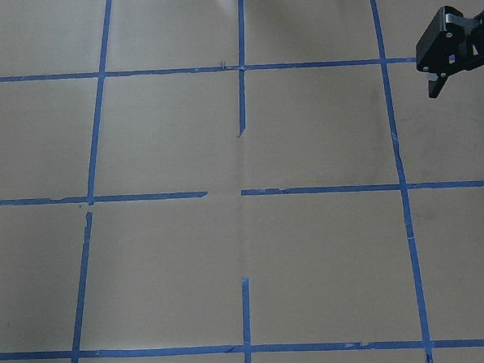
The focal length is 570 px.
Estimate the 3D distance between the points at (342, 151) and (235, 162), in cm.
17.2
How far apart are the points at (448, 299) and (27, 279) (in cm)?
61.1
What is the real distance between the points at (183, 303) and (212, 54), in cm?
44.3
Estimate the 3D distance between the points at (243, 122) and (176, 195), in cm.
16.8
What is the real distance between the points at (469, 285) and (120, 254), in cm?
50.9
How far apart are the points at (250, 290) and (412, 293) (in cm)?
22.9
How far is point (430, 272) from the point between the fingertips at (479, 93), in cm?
32.7
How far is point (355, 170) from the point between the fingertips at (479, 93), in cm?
33.2
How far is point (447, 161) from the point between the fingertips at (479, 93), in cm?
33.5
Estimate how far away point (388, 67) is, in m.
0.959
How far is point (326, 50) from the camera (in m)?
0.988
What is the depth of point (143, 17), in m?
1.040
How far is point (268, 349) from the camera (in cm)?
78.2
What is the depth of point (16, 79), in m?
0.997
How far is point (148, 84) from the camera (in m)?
0.981
